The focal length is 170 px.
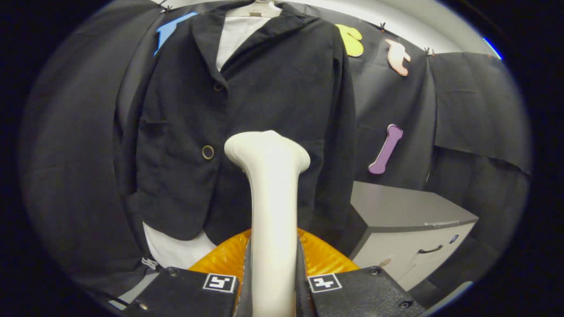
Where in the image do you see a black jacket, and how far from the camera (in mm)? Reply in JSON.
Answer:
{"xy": [262, 99], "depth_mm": 265}

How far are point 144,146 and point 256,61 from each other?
27.4cm

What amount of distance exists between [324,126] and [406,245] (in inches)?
13.59

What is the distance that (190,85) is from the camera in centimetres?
25.3

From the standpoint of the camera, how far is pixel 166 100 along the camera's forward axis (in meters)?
0.254

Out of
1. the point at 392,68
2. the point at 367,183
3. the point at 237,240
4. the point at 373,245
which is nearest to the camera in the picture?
the point at 237,240

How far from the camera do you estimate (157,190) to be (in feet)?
0.842

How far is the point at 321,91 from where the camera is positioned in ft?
0.926

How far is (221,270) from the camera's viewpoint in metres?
0.072

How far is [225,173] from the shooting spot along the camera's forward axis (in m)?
0.266

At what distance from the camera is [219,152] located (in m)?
0.260

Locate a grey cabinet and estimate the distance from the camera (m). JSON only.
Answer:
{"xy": [407, 223], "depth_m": 0.256}

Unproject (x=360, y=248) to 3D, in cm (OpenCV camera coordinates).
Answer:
(14.5, 18.8, 25.3)

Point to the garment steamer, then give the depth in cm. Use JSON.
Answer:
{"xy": [272, 217], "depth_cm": 11.1}

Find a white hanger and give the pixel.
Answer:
(257, 7)

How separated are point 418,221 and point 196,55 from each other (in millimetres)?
597

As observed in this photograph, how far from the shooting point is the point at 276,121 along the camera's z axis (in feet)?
0.886

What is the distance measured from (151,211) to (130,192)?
112 mm

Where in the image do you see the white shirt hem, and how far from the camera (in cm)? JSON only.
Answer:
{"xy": [172, 247], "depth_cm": 25.8}

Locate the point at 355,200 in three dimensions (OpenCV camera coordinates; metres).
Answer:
(0.168, 0.109, 0.358)

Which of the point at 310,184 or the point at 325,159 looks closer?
the point at 310,184

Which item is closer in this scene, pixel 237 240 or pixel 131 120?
pixel 237 240
